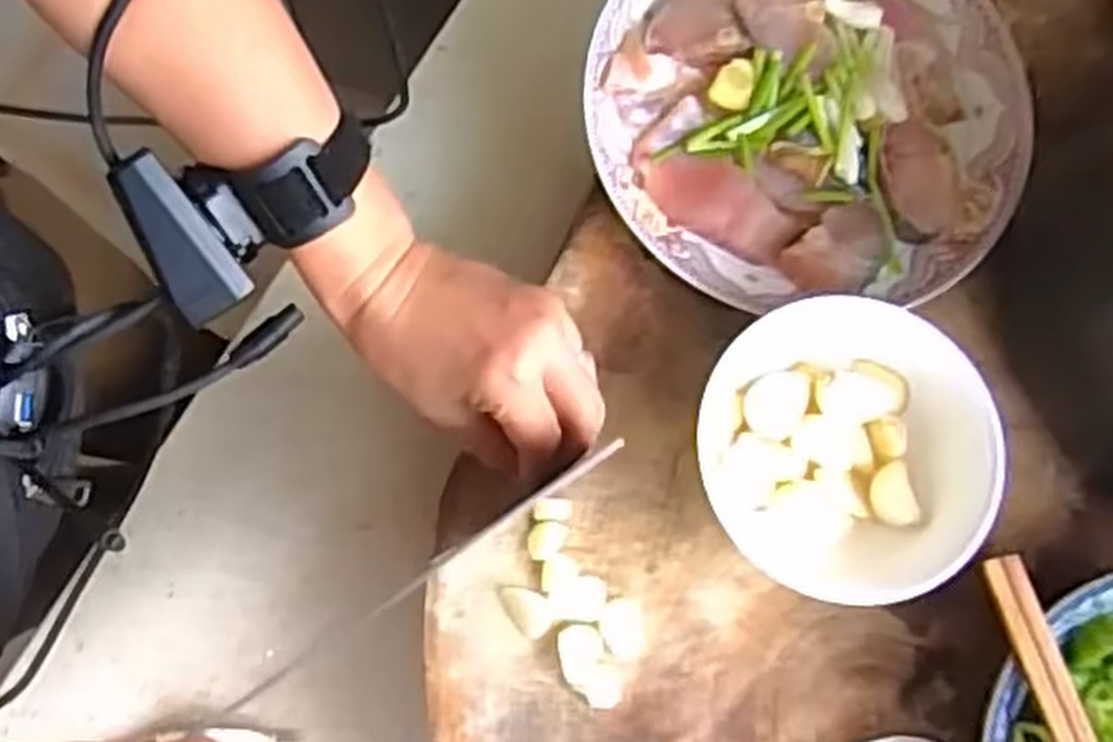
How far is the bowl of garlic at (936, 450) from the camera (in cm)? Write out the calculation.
Endpoints: (695, 452), (1008, 452)
Physical size ≈ 13.3 cm
Apparent size = 1008 - 695 = 313 px
Focal length ≈ 1060 px
Depth = focal length * physical size / apparent size = 1060 * 13.3 / 313 = 45.0 cm
